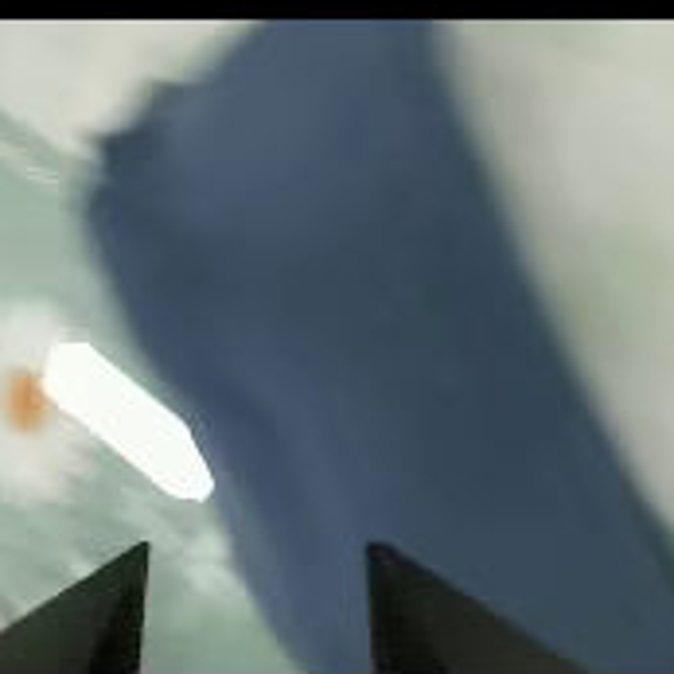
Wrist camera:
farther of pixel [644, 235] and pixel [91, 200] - Pixel [91, 200].
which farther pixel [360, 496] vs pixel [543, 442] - Pixel [360, 496].
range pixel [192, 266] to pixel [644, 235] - 8 in.
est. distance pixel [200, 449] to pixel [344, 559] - 4 in.
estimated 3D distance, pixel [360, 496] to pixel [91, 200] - 8 in.
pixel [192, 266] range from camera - 16 in.
